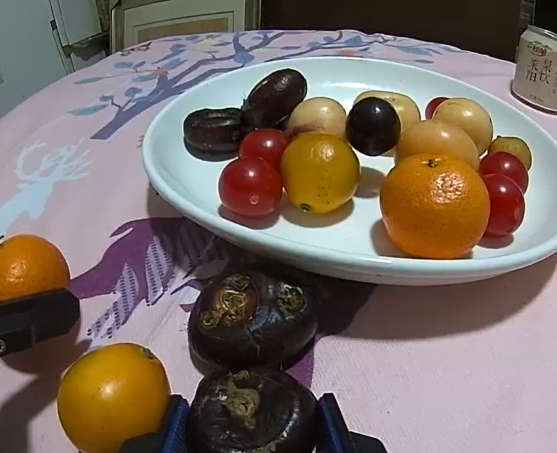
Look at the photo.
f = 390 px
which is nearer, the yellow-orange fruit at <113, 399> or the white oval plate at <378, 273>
the yellow-orange fruit
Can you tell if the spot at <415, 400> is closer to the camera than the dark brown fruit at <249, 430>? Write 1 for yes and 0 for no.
0
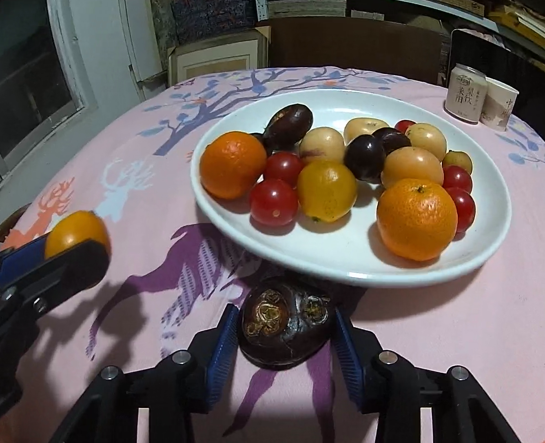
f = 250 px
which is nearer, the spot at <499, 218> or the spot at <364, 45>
the spot at <499, 218>
